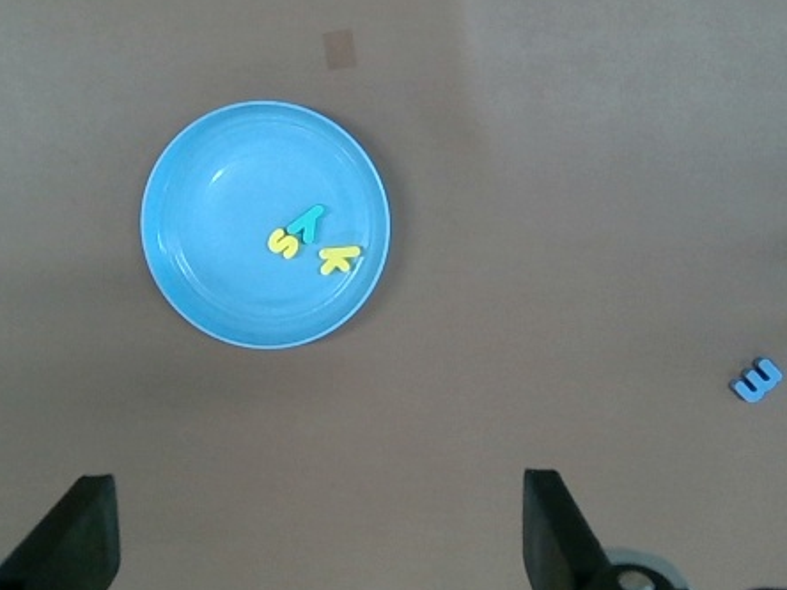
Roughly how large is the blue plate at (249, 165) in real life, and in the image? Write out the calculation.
Actual span: about 19.6 cm
Edge pixels: (140, 225), (389, 225)
Span in the image = 389 - 140 = 249 px
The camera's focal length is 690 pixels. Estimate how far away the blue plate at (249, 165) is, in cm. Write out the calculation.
Depth = focal length * actual span / span in the image = 690 * 19.6 / 249 = 54.3 cm
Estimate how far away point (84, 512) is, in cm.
13.2
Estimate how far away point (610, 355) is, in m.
0.571
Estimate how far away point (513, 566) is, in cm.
59.3
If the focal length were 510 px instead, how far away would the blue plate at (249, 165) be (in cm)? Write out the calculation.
Depth = focal length * actual span / span in the image = 510 * 19.6 / 249 = 40.1 cm
